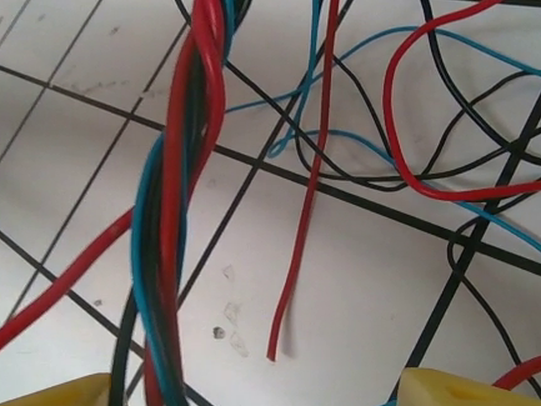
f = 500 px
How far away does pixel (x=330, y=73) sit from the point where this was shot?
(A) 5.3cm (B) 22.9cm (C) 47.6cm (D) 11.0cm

B

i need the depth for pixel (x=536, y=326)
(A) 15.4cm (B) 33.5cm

A

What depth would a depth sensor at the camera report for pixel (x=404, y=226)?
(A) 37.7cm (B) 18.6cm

B

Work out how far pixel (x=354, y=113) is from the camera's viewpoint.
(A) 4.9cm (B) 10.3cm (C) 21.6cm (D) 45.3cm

C

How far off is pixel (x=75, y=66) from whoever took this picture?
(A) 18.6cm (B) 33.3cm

B

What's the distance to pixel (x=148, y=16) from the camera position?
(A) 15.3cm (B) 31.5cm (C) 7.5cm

B

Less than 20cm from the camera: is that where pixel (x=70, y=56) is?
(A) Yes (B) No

B

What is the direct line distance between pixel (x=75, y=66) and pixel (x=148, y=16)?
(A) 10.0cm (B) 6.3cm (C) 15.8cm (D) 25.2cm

B

